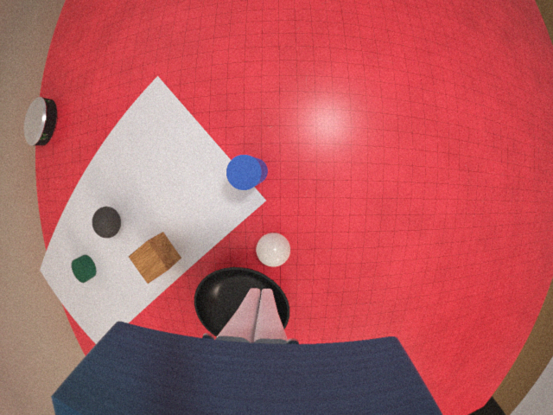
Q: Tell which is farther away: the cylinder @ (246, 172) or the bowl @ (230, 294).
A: The bowl lies farther out.
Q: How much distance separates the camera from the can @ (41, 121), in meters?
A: Somewhere near 0.223 m.
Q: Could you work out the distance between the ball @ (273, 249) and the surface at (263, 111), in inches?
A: Just about 6.0 in.
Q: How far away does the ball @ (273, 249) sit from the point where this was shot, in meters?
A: It's roughly 0.238 m from the lens.
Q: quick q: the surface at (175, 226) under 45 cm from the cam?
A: yes
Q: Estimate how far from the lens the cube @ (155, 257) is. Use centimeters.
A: Depth: 24.0 cm.
